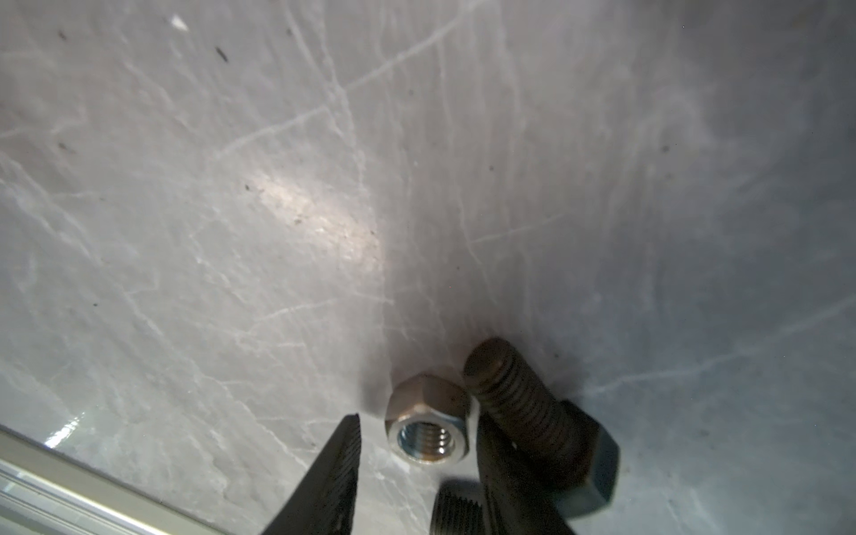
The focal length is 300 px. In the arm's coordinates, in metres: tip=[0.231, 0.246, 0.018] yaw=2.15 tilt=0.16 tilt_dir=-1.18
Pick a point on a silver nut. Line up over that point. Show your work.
Silver nut: at (428, 428)
Spot straight below the gripper: (415, 431)
Error right in the picture ~ 0.004 m
Error up in the picture ~ 0.003 m
Picture right, in the arm's axes = (cos(yaw), sin(yaw)) = (cos(2.15), sin(2.15)) = (-0.547, 0.837)
Picture up, in the arm's axes = (-sin(yaw), cos(yaw)) = (-0.837, -0.547)
Move = error right * picture right + error up * picture up = 0.004 * (-0.547, 0.837) + 0.003 * (-0.837, -0.547) = (-0.005, 0.002) m
Goal = tip + move = (0.231, 0.246) + (-0.005, 0.002) = (0.226, 0.248) m
Distance to move = sqrt((-0.005)**2 + 0.002**2) = 0.005 m
Lined up already (within 0.02 m)? 0.005 < 0.02, so yes
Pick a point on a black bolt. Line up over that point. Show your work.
Black bolt: at (546, 417)
Spot straight below the gripper: (415, 431)
Error right in the picture ~ 0.034 m
Error up in the picture ~ 0.022 m
Picture right, in the arm's axes = (cos(yaw), sin(yaw)) = (cos(2.15), sin(2.15)) = (-0.547, 0.837)
Picture up, in the arm's axes = (-sin(yaw), cos(yaw)) = (-0.837, -0.547)
Move = error right * picture right + error up * picture up = 0.034 * (-0.547, 0.837) + 0.022 * (-0.837, -0.547) = (-0.037, 0.016) m
Goal = tip + move = (0.231, 0.246) + (-0.037, 0.016) = (0.194, 0.262) m
Distance to move = sqrt((-0.037)**2 + 0.016**2) = 0.040 m
Lined up already (within 0.02 m)? 0.040 >= 0.02, so no
